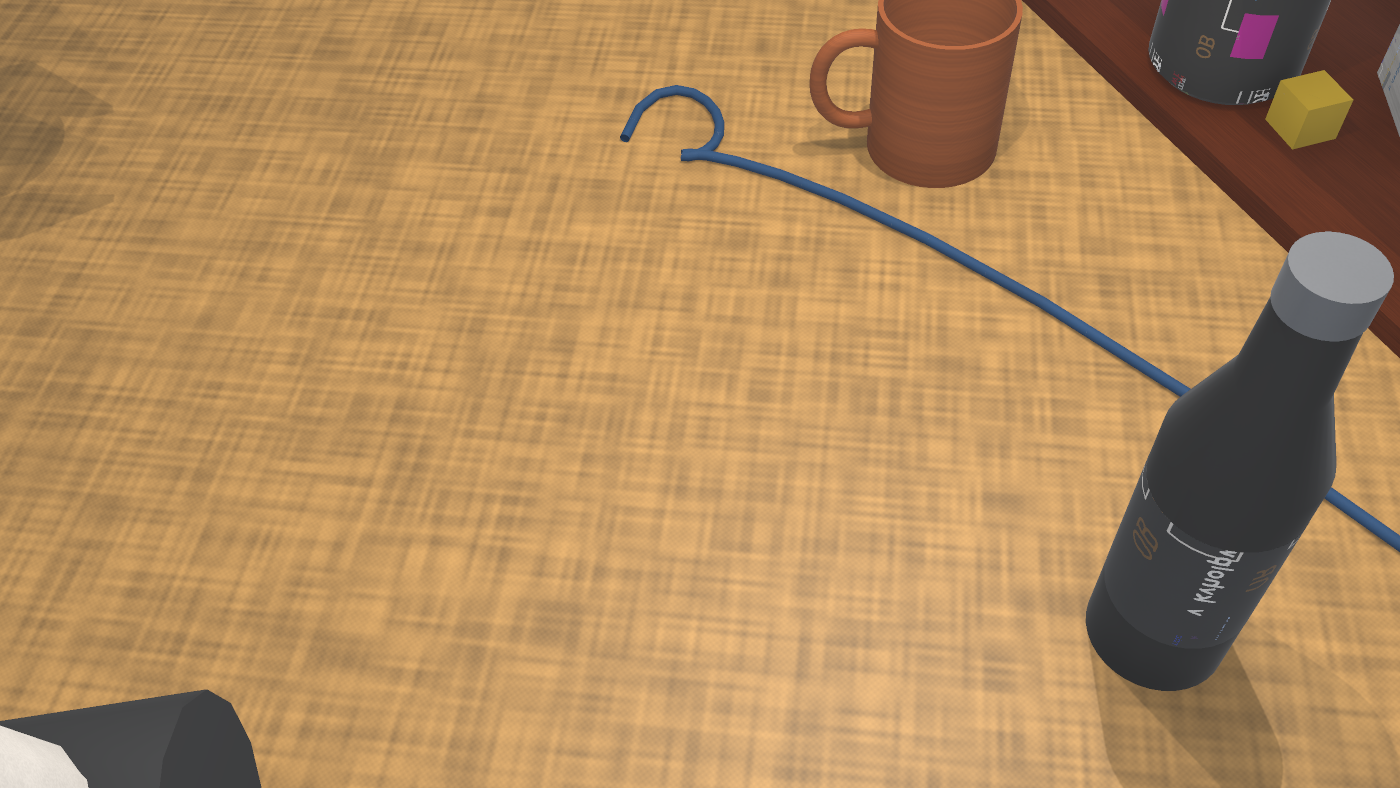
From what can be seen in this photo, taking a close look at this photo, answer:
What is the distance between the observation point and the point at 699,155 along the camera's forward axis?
0.76m

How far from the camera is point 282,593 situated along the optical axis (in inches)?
23.25

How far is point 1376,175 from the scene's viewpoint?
71.1 centimetres

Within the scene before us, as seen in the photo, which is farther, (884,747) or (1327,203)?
(1327,203)

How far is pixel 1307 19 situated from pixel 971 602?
39.5 centimetres

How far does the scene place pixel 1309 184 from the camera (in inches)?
27.90

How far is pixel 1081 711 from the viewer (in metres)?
0.54

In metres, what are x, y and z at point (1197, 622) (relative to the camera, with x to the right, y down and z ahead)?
(0.195, 0.090, 0.494)

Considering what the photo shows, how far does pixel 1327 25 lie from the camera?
0.80 metres

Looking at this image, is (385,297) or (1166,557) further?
(385,297)

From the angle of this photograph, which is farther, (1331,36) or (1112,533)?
(1331,36)

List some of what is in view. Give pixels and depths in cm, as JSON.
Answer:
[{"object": "block", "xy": [1308, 109], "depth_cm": 70.5}]

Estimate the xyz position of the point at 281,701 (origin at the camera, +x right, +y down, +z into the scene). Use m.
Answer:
(-0.185, 0.136, 0.557)

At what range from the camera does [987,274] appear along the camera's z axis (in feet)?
2.27

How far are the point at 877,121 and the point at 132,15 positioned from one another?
53.3cm

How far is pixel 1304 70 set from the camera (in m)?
0.77

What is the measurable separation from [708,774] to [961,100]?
0.39 m

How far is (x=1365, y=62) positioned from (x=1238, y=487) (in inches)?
18.54
